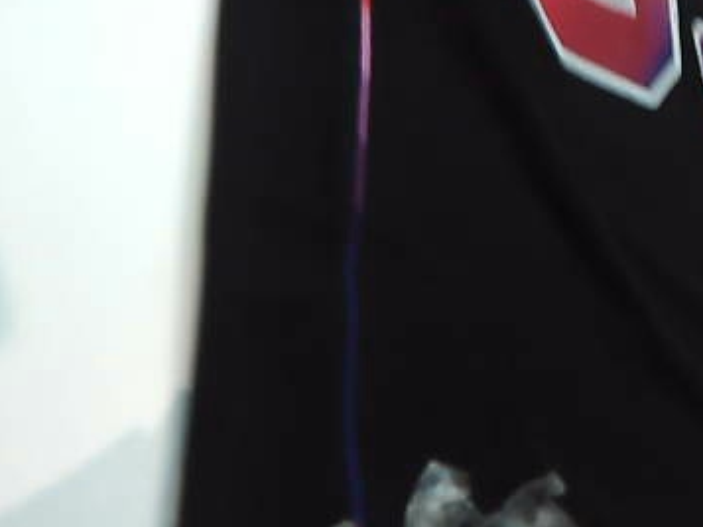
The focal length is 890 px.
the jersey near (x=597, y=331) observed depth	288 mm
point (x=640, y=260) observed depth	308 mm
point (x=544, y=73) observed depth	288 mm
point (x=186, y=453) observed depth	197 mm
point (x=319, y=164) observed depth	222 mm
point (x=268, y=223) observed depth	214 mm
